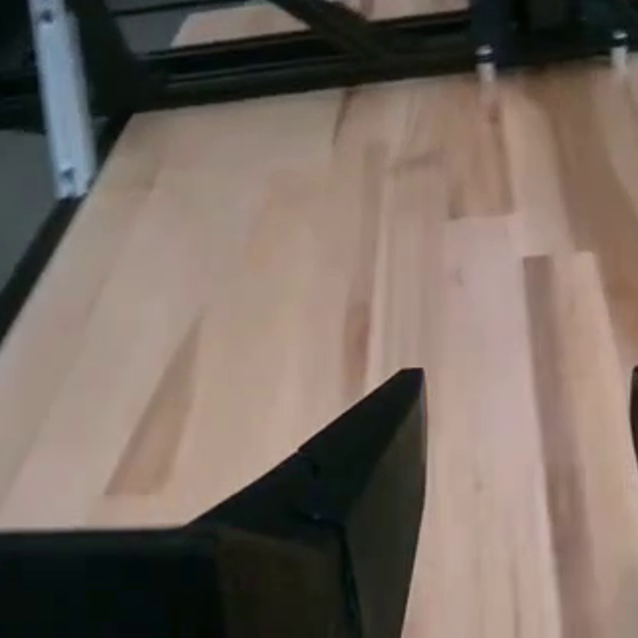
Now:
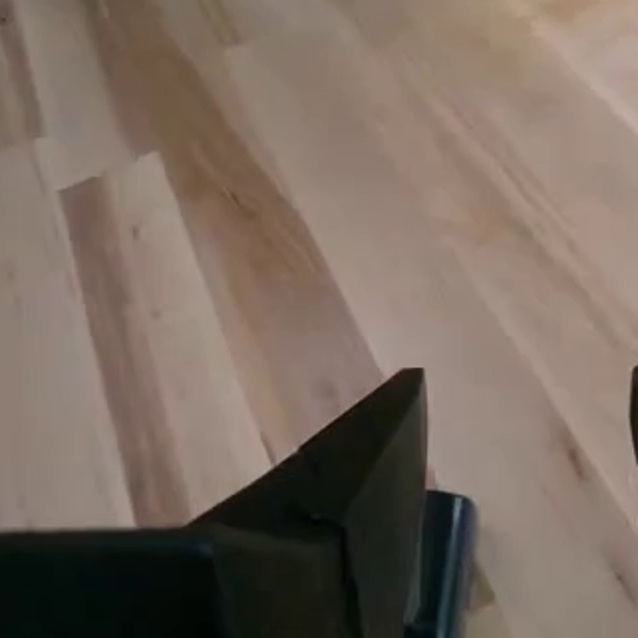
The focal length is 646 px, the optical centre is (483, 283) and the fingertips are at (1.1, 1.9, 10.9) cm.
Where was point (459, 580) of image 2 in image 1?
out of view
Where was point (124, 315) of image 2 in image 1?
[557, 366]
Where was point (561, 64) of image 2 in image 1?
out of view
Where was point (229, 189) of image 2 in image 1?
out of view
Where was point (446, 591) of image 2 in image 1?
out of view
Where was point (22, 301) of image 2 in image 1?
[488, 331]
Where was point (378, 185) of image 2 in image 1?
out of view
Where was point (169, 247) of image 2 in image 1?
[595, 326]
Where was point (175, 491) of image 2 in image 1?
[580, 505]
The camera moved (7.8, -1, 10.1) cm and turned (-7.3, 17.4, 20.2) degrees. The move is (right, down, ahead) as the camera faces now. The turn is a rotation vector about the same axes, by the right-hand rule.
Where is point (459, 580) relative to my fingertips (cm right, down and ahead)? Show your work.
Same point in image 1: out of view, so can't triangulate
Depth ~ 15.9 cm
Right of the camera = (x - centre x) * depth / focal length = (459 - 483) * 15.9 / 646 = -0.6 cm
Down from the camera = (y - centre y) * depth / focal length = (580 - 283) * 15.9 / 646 = 7.3 cm
Offset = (right, down, depth) - fingertips = (-0.6, 7.3, 15.9) - (1.1, 1.9, 10.9) = (-1.7, 5.4, 5.0) cm
Between the fingers? no
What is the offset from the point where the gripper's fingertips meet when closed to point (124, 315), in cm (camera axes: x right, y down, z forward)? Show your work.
Same point in image 1: (557, 366)
Lens distortion: small
Corrected for the turn = (557, 366) rotated by (7.3, -17.4, -20.2) degrees = (373, 289)
Disparity in x = 373 - 124 = 249 px
Pixels from centre = 373 - 483 = -110 px
Depth = (focal length * move right - pixels from centre * move ahead) / disparity = (646 * 7.8 - (-110) * 10.1) / 249 = (5038.8 - (-1111)) / 249 = 6149.8 / 249 = 24.7 cm
Right of the camera ~ -13.9 cm
Down from the camera ~ 1.2 cm
Offset = (right, down, depth) - fingertips = (-13.9, 1.2, 24.7) - (1.1, 1.9, 10.9) = (-15.0, -0.7, 13.8) cm
Between the fingers? no
